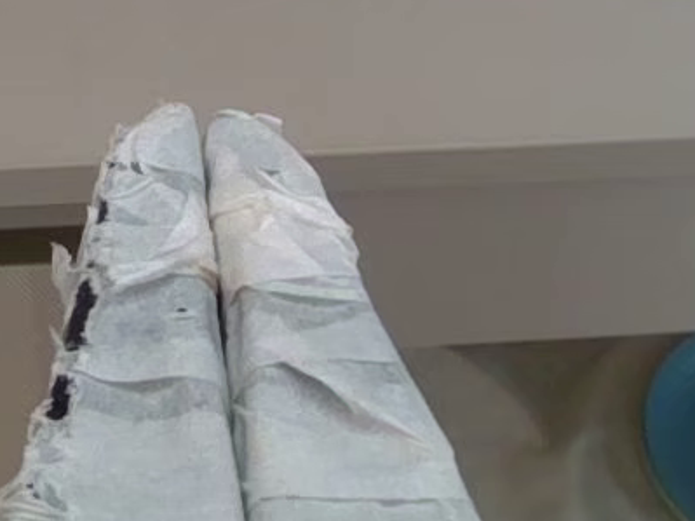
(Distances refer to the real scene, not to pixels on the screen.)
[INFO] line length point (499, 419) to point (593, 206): 17.8 inches.
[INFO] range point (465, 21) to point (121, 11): 4.5 inches.
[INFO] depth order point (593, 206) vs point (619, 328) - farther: Point (619, 328).
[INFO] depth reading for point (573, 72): 14.7 inches.
